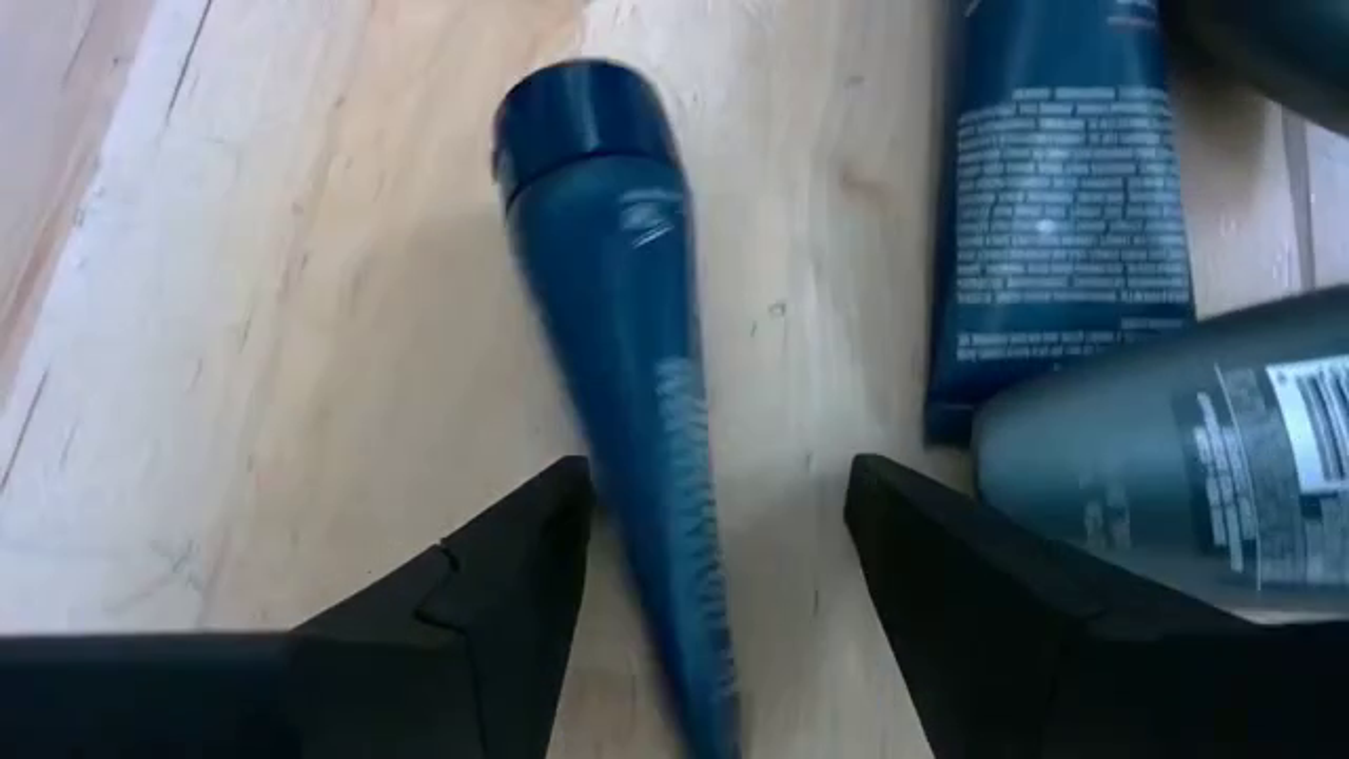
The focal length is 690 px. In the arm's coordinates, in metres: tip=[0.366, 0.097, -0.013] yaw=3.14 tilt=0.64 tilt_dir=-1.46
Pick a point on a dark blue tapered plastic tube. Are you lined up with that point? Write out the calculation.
Dark blue tapered plastic tube: at (633, 401)
Going straight down, the gripper lands at: (734, 492)
Error right in the image ≈ -0.012 m
Error up in the image ≈ 0.008 m
Image right, in the arm's axes = (cos(yaw), sin(yaw)) = (cos(3.14), sin(3.14)) = (-1.000, 0.002)
Image up, in the arm's axes = (-sin(yaw), cos(yaw)) = (-0.002, -1.000)
Move = error right × image right + error up × image up = -0.012 × (-1.000, 0.002) + 0.008 × (-0.002, -1.000) = (0.012, -0.008) m
Goal = tip + move = (0.366, 0.097) + (0.012, -0.008) = (0.378, 0.089) m
Distance to move = √(0.012² + (-0.008)²) = 0.014 m
Lined up (within 0.02 m)? 0.014 < 0.02, so yes
